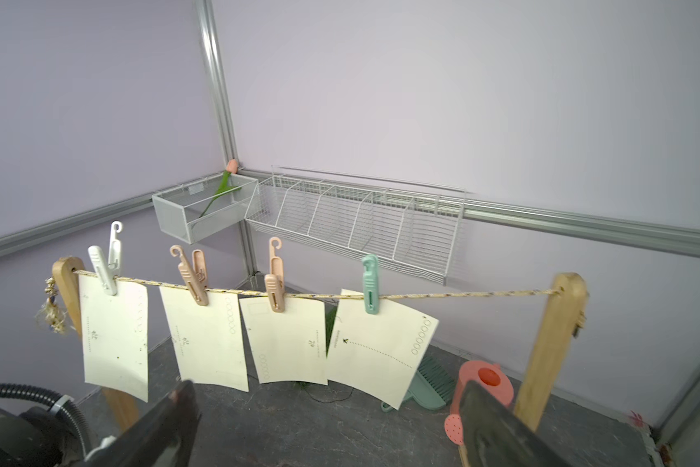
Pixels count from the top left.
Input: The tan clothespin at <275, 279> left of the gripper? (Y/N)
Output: Y.
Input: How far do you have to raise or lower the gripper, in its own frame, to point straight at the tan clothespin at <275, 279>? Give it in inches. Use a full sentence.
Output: The up/down move of the end effector in its own frame that lines it up with the tan clothespin at <275, 279> is 2.4 in down.
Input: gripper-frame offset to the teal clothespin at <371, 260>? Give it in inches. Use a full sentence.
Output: Using the gripper's own axes, the move from the fingertips to the teal clothespin at <371, 260> is 1.6 in to the right, 1.6 in down and 6.2 in forward.
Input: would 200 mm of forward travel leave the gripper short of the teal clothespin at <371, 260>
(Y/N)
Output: N.
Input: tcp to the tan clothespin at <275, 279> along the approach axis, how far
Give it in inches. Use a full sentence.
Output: The gripper's remaining advance to be level with the tan clothespin at <275, 279> is 6.2 in.
